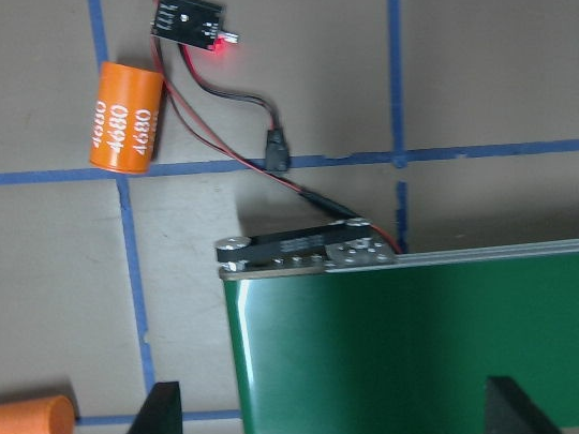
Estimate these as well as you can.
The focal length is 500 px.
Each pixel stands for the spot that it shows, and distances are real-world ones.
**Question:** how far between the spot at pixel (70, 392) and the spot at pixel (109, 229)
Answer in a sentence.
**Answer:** distance from the spot at pixel (70, 392) to the spot at pixel (109, 229) is roughly 16.1 centimeters

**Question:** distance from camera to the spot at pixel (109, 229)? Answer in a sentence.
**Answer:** The distance from the camera to the spot at pixel (109, 229) is 41.5 centimeters.

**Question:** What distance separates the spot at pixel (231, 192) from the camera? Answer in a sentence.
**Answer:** Seen from the camera, the spot at pixel (231, 192) lies at a depth of 40.9 centimeters.

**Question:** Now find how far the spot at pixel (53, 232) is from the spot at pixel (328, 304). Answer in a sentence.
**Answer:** Measured point to point, the spot at pixel (328, 304) and the spot at pixel (53, 232) are 23.8 centimeters apart.

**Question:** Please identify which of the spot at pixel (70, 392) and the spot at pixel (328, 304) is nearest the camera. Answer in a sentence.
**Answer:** Between the spot at pixel (70, 392) and the spot at pixel (328, 304), the one closer to the camera is the spot at pixel (328, 304).

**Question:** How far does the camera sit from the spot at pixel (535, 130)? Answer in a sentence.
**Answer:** From the lens, the spot at pixel (535, 130) is about 40.2 centimeters away.

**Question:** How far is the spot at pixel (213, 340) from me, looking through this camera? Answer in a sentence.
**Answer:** By my estimate, the spot at pixel (213, 340) is 44.0 centimeters from the camera.

